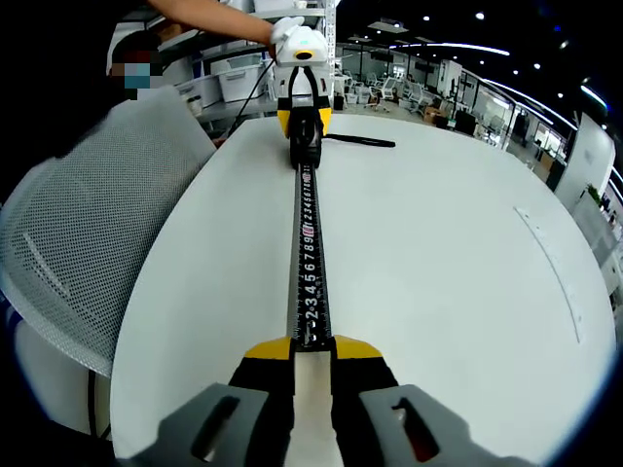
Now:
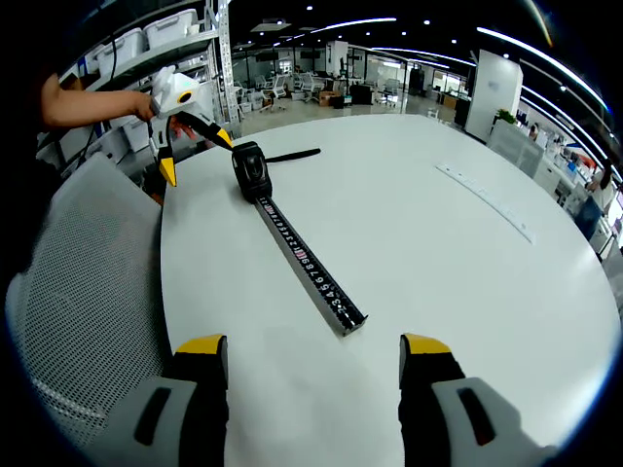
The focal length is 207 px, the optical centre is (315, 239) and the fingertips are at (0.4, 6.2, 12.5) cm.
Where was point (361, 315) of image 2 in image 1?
[329, 333]
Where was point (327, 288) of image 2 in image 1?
[312, 280]
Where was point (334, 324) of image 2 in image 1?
[290, 327]
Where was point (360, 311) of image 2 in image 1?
[330, 328]
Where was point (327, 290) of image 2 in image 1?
[310, 283]
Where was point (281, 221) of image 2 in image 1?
[311, 192]
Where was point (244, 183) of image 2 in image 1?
[293, 145]
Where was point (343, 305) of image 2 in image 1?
[317, 309]
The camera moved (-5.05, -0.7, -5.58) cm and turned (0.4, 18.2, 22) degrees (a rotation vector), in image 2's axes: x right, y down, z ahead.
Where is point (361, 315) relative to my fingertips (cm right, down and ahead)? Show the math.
Match in image 1: (329, 333)
Lens distortion: small
With the camera's turn undone = (329, 333) rotated by (-0.4, -18.2, -22) degrees = (299, 335)
Disparity in x = 299 - 361 = -62 px
Pixels from centre = 299 - 315 = -16 px
Depth = (focal length · move right - pixels from centre · move ahead) / disparity = (207 · (-5.05) - (-16) · (-5.58)) / (-62) = (-1045.35 - 89.28) / (-62) = -1134.63 / (-62) = 18.3 cm
Right of the camera ≈ 4.4 cm
Down from the camera ≈ 7.2 cm
From the fingertips = (right, down, depth) - fingertips = (4.4, 7.2, 18.3) - (0.4, 6.2, 12.5) = (4.0, 1.0, 5.8) cm
Between the fingers? no
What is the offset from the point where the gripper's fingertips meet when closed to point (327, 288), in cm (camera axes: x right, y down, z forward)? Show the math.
Match in image 1: (312, 280)
Lens distortion: small
With the camera's turn undone = (312, 280) rotated by (-0.4, -18.2, -22) degrees = (262, 294)
Disparity in x = 262 - 327 = -65 px
Pixels from centre = 262 - 315 = -53 px
Depth = (focal length · move right - pixels from centre · move ahead) / disparity = (207 · (-5.05) - (-53) · (-5.58)) / (-65) = (-1045.35 - 295.74) / (-65) = -1341.09 / (-65) = 20.6 cm
Right of the camera = (x - centre x) · depth / focal length = (327 - 315) · 20.6 / 207 = 1.2 cm
Down from the camera = (y - centre y) · depth / focal length = (288 - 239) · 20.6 / 207 = 4.9 cm
From the fingertips = (right, down, depth) - fingertips = (1.2, 4.9, 20.6) - (0.4, 6.2, 12.5) = (0.8, -1.3, 8.1) cm
Between the fingers? no
